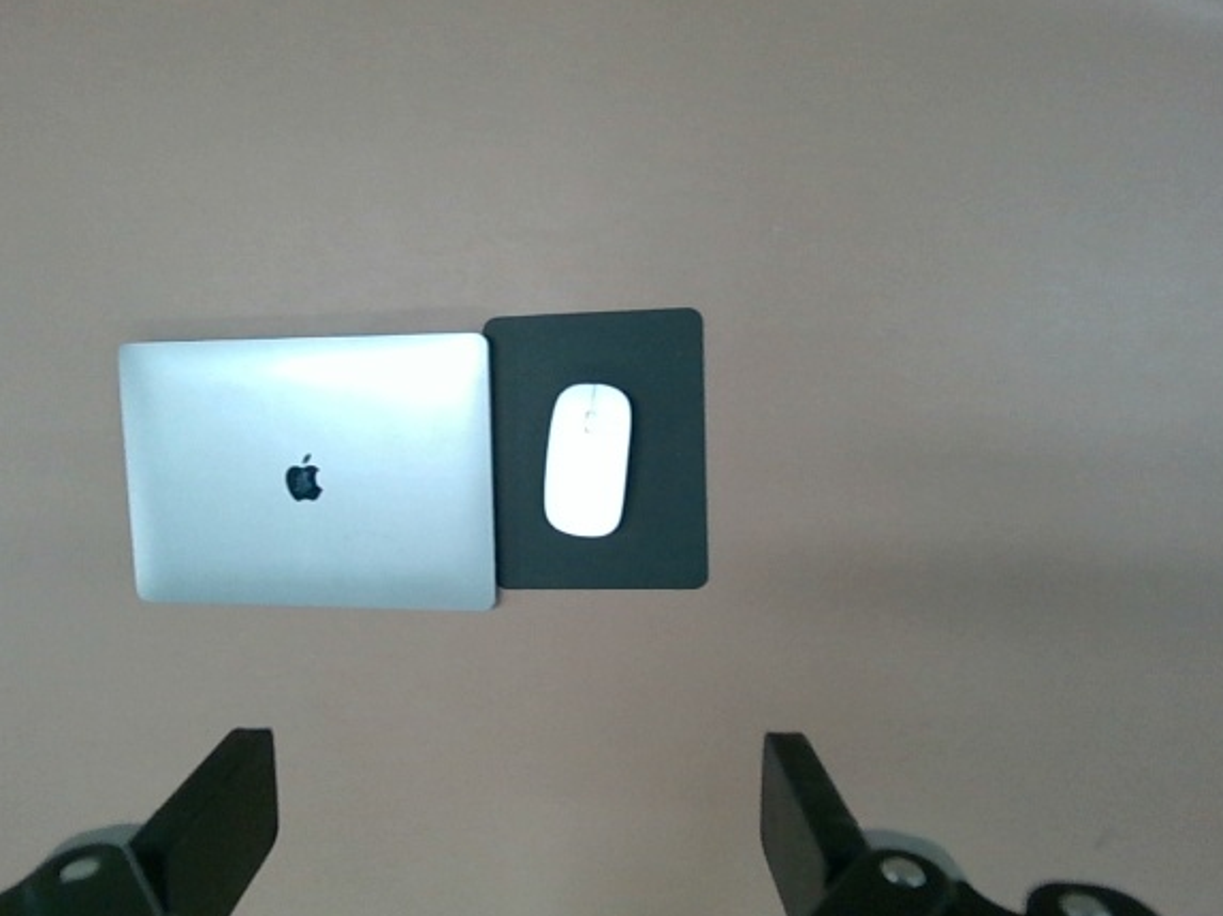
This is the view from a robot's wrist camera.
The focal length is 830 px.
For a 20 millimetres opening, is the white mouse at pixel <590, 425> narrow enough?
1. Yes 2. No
2
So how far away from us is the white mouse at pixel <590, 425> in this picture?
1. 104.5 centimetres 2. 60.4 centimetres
2
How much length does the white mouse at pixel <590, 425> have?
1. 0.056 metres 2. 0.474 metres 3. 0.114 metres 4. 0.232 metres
3
